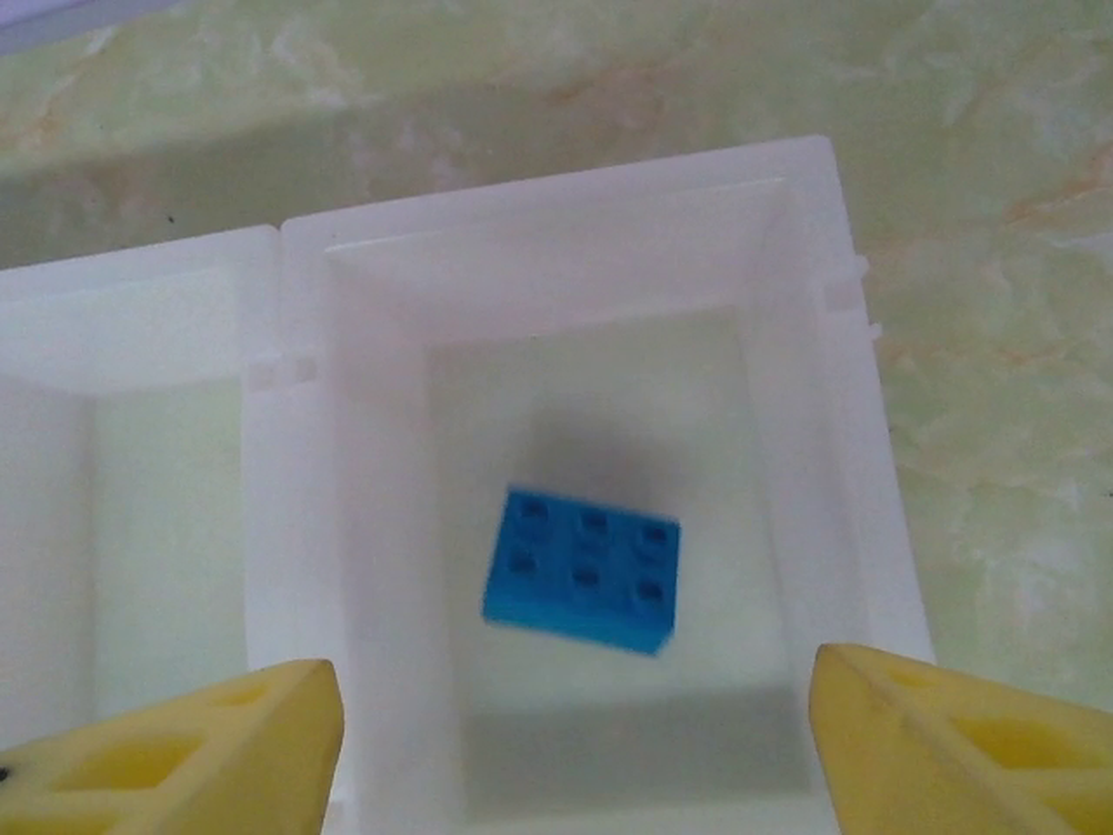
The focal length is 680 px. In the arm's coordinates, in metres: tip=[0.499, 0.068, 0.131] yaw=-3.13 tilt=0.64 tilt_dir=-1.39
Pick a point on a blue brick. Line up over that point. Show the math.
Blue brick: pixel (581, 569)
Spot straight below the gripper: (612, 627)
Gap right in the picture ≈ -0.007 m
Gap up in the picture ≈ 0.014 m
Picture right, in the arm's axes = (cos(yaw), sin(yaw)) = (cos(-3.13), sin(-3.13)) = (-1.000, -0.012)
Picture up, in the arm's axes = (-sin(yaw), cos(yaw)) = (0.012, -1.000)
Move = gap right · picture right + gap up · picture up = -0.007 · (-1.000, -0.012) + 0.014 · (0.012, -1.000) = (0.007, -0.014) m
New position = tip + move = (0.499, 0.068) + (0.007, -0.014) = (0.506, 0.054) m
Distance to move = √(0.007² + (-0.014)²) = 0.016 m
Lined up to begin with (within 0.02 m)? 0.016 < 0.02, so yes
